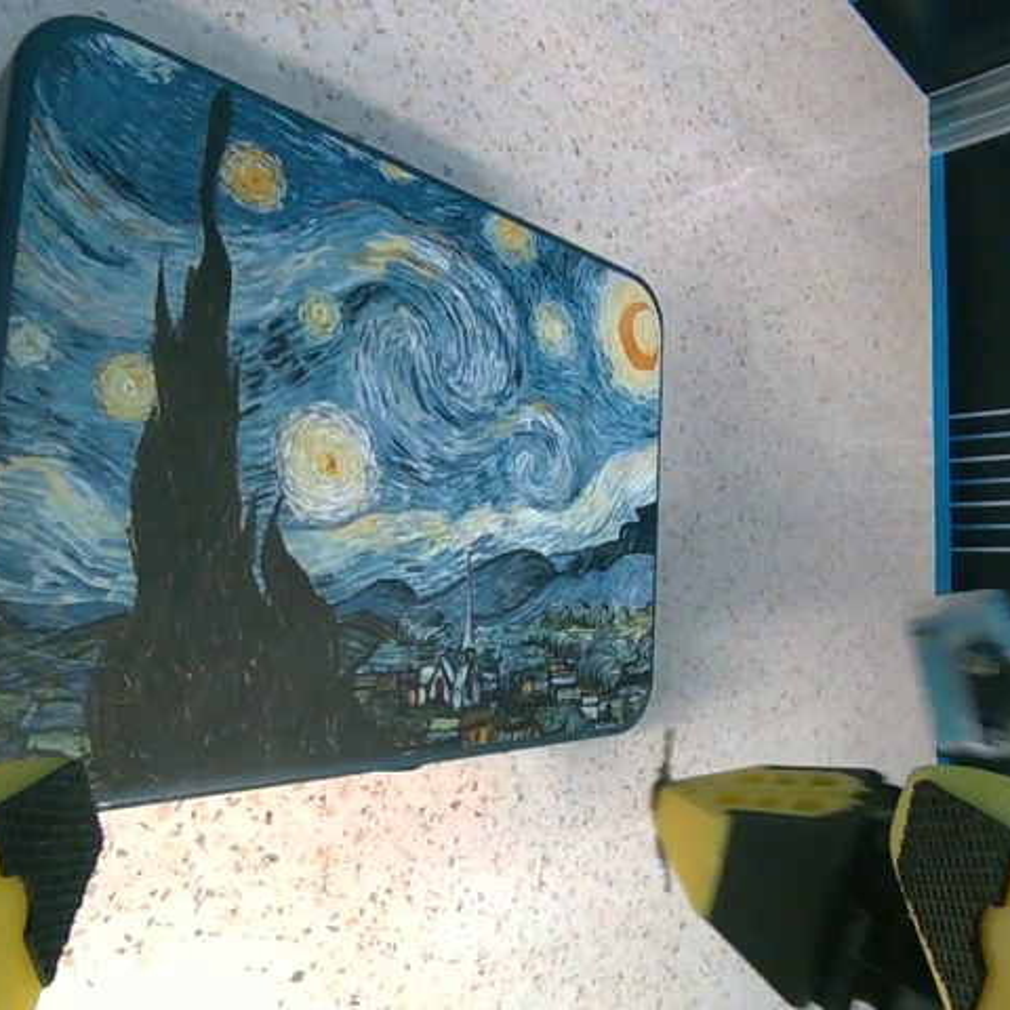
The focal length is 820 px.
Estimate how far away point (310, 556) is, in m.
0.157
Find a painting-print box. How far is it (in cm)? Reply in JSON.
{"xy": [283, 474], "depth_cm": 15.4}
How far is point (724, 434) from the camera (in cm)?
41.0
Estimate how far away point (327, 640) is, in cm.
15.9
